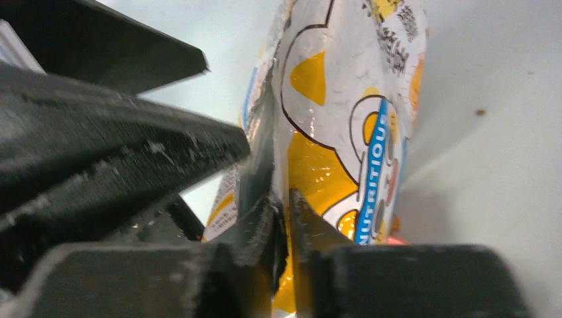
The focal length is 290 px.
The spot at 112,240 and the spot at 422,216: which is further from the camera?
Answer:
the spot at 422,216
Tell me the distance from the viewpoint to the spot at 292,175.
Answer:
13.9 cm
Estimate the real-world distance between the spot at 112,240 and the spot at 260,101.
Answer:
7.8 cm
